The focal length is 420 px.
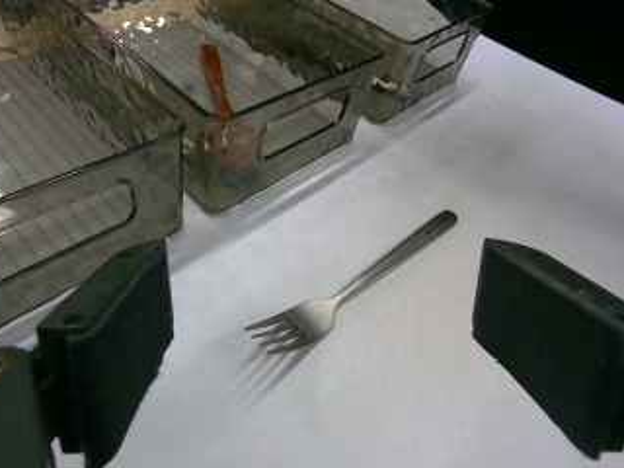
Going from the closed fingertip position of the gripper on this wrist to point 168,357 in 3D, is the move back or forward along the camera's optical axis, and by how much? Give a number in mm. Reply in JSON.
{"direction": "forward", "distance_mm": 94}

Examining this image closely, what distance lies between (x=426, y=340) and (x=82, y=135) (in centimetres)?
26.9

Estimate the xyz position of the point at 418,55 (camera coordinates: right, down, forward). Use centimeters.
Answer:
(8.5, -14.3, 34.4)

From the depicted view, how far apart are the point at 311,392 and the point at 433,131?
0.888ft

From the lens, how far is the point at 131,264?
0.276 ft

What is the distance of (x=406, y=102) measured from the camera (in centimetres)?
39.1

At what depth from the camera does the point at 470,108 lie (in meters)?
0.43

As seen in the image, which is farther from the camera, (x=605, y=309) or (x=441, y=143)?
(x=441, y=143)

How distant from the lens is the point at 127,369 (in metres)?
0.07

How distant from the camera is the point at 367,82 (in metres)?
0.31

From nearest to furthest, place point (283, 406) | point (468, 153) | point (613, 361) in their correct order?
point (613, 361), point (283, 406), point (468, 153)

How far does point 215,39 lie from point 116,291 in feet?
1.32

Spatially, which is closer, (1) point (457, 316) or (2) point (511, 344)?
(2) point (511, 344)

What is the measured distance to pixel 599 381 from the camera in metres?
0.07

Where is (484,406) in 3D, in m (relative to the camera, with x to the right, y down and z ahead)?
(0.091, 0.091, 0.227)

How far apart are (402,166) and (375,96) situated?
6.8 cm

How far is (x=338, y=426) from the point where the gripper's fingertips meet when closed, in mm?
125

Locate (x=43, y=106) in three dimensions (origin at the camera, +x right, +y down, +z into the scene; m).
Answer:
(-0.201, -0.096, 0.306)

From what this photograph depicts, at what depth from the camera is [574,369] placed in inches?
2.97

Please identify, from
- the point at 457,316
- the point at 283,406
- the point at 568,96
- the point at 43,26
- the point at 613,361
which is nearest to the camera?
the point at 613,361

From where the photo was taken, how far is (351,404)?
0.21 m

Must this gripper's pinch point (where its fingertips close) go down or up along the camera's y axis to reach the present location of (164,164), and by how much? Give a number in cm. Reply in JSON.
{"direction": "up", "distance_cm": 4.3}

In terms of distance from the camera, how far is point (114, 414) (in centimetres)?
6.9

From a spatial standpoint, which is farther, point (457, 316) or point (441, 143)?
point (441, 143)

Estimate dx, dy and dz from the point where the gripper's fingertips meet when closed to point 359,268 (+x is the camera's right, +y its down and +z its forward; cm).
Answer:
(2.6, 1.4, 15.7)

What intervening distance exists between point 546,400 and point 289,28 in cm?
34.6

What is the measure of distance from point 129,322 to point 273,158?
0.21 meters
